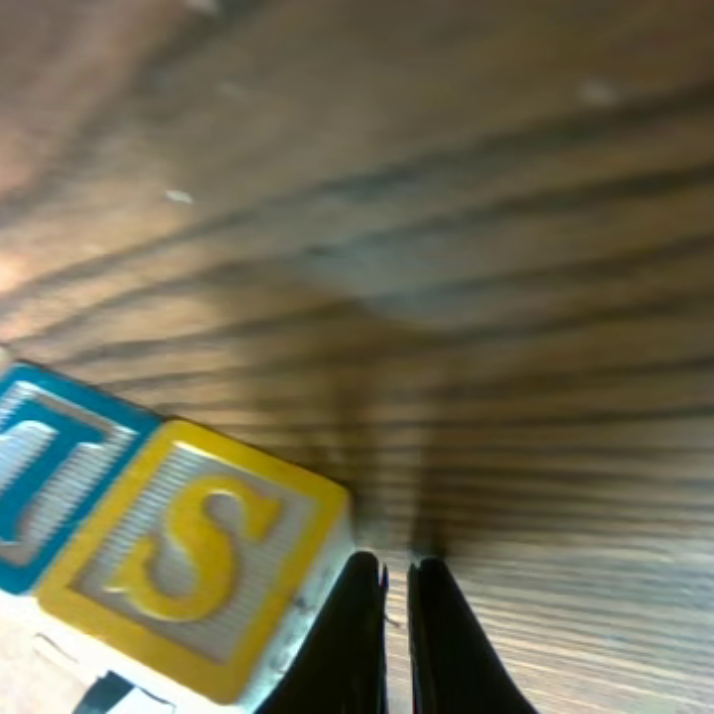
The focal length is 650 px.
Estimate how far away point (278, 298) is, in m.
0.063
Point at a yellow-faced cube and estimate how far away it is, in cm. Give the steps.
Position in the image: (193, 572)
Edges: (143, 663), (258, 453)
Span in the image = √((258 - 143)² + (663 - 453)²) = 239 px
Physical span ≈ 2.9 cm
Distance from the camera = focal length · physical span / span in the image = 650 · 2.9 / 239 = 7.9 cm
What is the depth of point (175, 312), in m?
0.073
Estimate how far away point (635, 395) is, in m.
0.053
